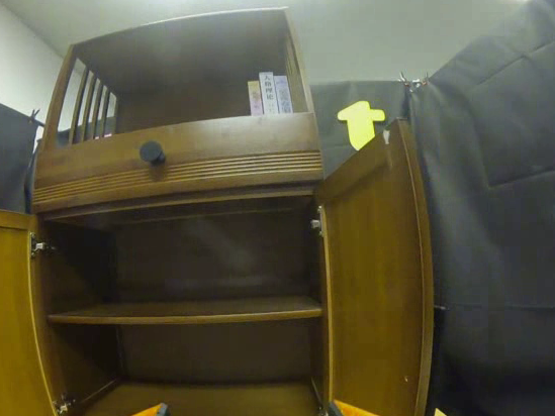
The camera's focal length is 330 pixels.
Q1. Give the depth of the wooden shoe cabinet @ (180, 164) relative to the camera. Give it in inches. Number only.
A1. 21.2

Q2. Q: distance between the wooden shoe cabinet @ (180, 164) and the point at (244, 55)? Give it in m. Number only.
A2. 0.508

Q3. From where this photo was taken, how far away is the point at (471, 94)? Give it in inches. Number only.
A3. 34.7

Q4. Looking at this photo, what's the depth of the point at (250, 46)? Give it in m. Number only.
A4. 0.797

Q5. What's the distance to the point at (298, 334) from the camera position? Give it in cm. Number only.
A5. 82.7

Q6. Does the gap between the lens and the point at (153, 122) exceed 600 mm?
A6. Yes.

